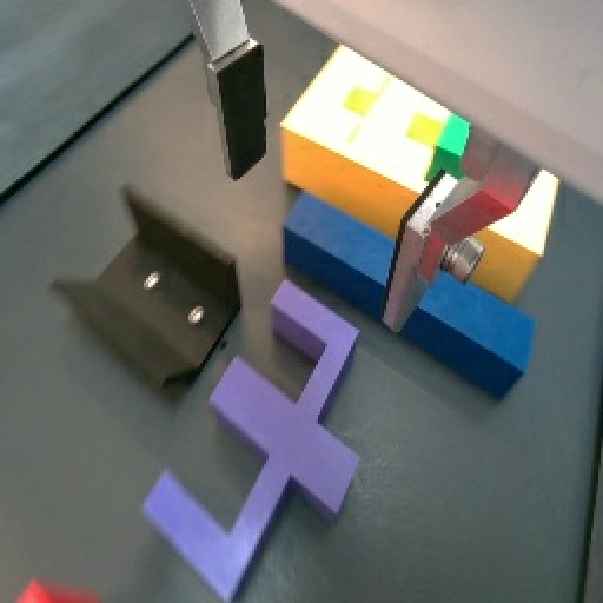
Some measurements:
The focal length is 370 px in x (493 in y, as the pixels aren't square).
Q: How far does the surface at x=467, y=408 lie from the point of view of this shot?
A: 27.8 cm
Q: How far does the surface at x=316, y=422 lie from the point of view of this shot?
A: 24.2 cm
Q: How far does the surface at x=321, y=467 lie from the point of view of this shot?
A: 23.0 cm
